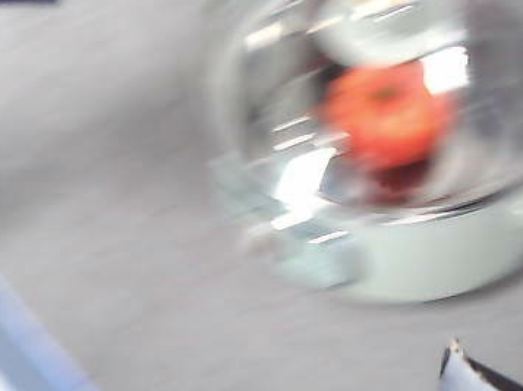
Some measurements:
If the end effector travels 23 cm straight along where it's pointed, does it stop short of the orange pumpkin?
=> Yes.
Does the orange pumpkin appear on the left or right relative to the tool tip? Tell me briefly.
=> The side of the gripper that the orange pumpkin is on is the right.
